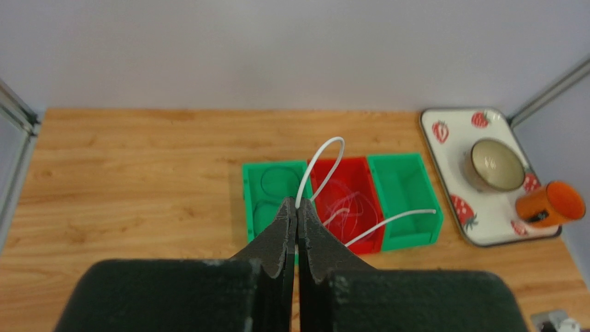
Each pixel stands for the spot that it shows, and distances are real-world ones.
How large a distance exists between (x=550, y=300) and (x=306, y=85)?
0.670m

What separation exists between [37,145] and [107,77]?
0.623ft

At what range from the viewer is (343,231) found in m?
0.591

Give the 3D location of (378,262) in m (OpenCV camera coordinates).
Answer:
(0.154, 0.181, 0.580)

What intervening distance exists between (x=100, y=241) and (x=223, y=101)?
355 mm

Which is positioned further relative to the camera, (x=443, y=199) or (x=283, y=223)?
(x=443, y=199)

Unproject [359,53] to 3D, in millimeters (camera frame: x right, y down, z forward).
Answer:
(116, -221, 574)

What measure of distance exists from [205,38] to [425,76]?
46.4 centimetres

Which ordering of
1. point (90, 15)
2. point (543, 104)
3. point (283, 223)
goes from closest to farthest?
point (283, 223)
point (90, 15)
point (543, 104)

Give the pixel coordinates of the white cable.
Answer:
[316,155]

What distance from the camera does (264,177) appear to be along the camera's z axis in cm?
56.2

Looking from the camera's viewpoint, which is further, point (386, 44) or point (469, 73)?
point (469, 73)

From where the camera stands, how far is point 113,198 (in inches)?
21.56

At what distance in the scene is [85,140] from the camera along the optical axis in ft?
1.928

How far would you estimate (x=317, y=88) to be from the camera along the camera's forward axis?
652 millimetres

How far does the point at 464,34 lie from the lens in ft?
1.846

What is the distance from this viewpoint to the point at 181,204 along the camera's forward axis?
0.564 meters

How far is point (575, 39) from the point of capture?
611 mm
